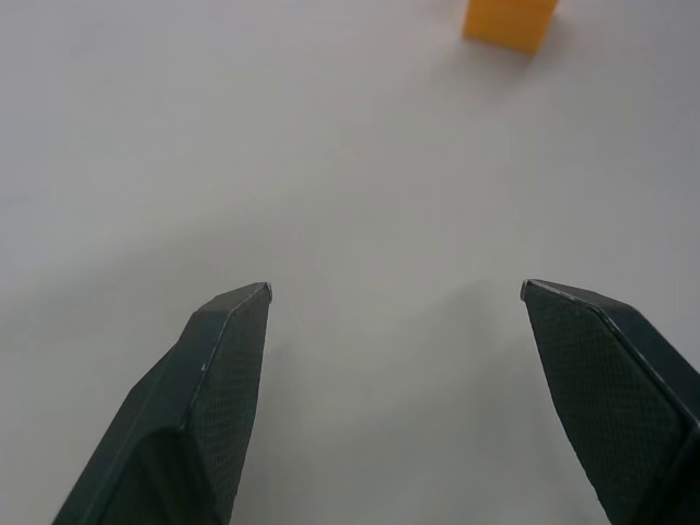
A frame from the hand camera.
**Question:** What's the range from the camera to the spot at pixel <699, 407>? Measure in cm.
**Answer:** 5.7 cm.

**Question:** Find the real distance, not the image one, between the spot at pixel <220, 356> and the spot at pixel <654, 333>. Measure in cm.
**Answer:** 6.9 cm.

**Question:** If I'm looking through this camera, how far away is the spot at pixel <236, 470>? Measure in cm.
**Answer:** 7.1 cm.

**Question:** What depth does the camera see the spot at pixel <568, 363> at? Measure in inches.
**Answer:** 3.2 in.

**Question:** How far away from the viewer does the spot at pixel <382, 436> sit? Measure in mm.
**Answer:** 100 mm.

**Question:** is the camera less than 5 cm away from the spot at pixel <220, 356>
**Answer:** Nope.

